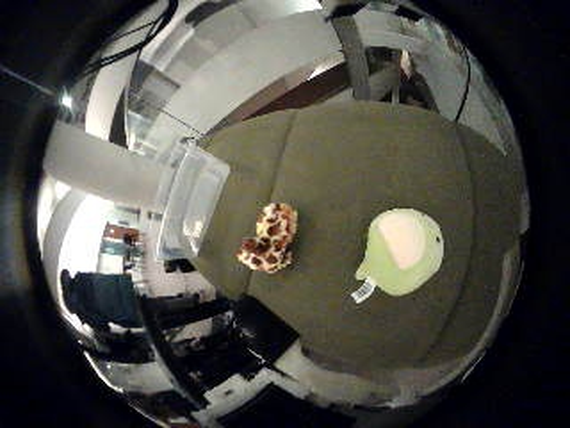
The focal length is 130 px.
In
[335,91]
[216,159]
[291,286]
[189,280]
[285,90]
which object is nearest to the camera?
[291,286]

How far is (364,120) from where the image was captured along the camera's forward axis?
0.988 feet

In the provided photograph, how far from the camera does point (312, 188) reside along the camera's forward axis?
33.2 cm

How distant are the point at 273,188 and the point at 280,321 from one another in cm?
37.9

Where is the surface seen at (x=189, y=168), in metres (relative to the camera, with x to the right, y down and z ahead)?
(-0.288, -0.130, 0.353)

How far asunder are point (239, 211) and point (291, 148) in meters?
0.262

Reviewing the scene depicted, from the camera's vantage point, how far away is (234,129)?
607 mm

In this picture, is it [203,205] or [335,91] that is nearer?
[203,205]

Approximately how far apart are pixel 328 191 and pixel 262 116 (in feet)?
1.536

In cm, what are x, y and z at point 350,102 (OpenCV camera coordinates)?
(22.1, -35.6, 33.5)

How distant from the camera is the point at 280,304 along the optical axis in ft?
1.007

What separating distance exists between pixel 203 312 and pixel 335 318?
1.437ft

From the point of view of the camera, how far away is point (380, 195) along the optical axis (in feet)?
0.825

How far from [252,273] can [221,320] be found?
1.550ft

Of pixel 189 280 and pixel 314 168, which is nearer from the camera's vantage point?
pixel 314 168

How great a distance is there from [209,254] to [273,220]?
383mm

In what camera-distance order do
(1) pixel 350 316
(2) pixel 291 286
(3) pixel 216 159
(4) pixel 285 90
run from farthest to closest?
1. (4) pixel 285 90
2. (3) pixel 216 159
3. (2) pixel 291 286
4. (1) pixel 350 316

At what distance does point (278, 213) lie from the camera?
0.884 feet

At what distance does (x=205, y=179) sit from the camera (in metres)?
0.418

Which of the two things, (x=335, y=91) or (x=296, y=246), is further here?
(x=335, y=91)

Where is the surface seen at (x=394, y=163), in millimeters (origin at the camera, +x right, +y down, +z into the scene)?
(261, -111, 246)

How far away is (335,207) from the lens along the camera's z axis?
294mm

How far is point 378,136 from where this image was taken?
27.4 centimetres
